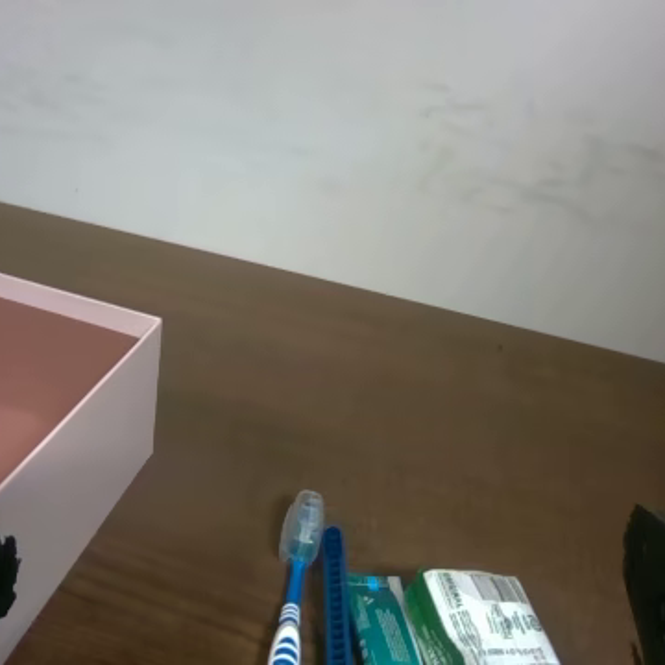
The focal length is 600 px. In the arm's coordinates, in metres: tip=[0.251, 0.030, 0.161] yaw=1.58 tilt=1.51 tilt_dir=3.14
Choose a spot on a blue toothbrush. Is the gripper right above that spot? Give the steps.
Blue toothbrush: at (298, 573)
Where the gripper would land: below the picture
Offset right in the picture: about 0.032 m
Offset up in the picture: about 0.138 m
Picture right, in the arm's axes = (cos(yaw), sin(yaw)) = (cos(1.58), sin(1.58)) = (-0.009, 1.000)
Picture up, in the arm's axes = (-sin(yaw), cos(yaw)) = (-1.000, -0.009)
Move = offset right * picture right + offset up * picture up = 0.032 * (-0.009, 1.000) + 0.138 * (-1.000, -0.009) = (-0.138, 0.031) m
Goal = tip + move = (0.251, 0.030) + (-0.138, 0.031) = (0.113, 0.061) m
Distance to move = sqrt((-0.138)^2 + 0.031^2) = 0.141 m
Lined up (within 0.02 m)? 0.141 >= 0.02, so no
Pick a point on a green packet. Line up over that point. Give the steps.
Green packet: at (473, 619)
Where the gripper would land: below the picture
Offset right in the picture: about 0.105 m
Offset up in the picture: about 0.102 m
Picture right, in the arm's axes = (cos(yaw), sin(yaw)) = (cos(1.58), sin(1.58)) = (-0.009, 1.000)
Picture up, in the arm's axes = (-sin(yaw), cos(yaw)) = (-1.000, -0.009)
Move = offset right * picture right + offset up * picture up = 0.105 * (-0.009, 1.000) + 0.102 * (-1.000, -0.009) = (-0.103, 0.104) m
Goal = tip + move = (0.251, 0.030) + (-0.103, 0.104) = (0.148, 0.134) m
Distance to move = sqrt((-0.103)^2 + 0.104^2) = 0.146 m
Already lined up (within 0.02 m)? 0.146 >= 0.02, so no
